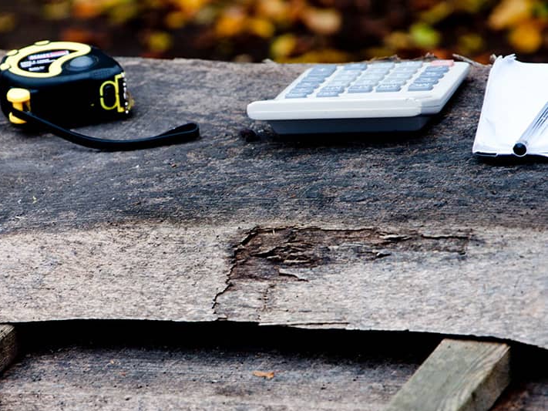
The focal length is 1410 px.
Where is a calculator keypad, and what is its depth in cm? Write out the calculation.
Location: (368, 79)
Endpoints: (284, 96), (448, 69)
Span in pixels = √((448 − 284)² + (96 − 69)²) = 166 px
Actual span ≈ 10.4 cm
Depth = focal length × actual span / span in pixels = 1410 × 10.4 / 166 = 88.3 cm
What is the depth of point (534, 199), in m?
0.753
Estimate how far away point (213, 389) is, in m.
0.726
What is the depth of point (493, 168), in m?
0.792
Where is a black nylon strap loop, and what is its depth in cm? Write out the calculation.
Location: (114, 143)
Endpoints: (11, 111), (197, 137)
Span in pixels = √((197 − 11)² + (137 − 111)²) = 188 px
Actual span ≈ 11.9 cm
Depth = focal length × actual span / span in pixels = 1410 × 11.9 / 188 = 89.2 cm
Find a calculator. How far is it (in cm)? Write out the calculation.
Location: (362, 96)
Endpoints: (248, 113), (462, 81)
Span in pixels = √((462 − 248)² + (113 − 81)²) = 216 px
Actual span ≈ 13.0 cm
Depth = focal length × actual span / span in pixels = 1410 × 13.0 / 216 = 84.9 cm
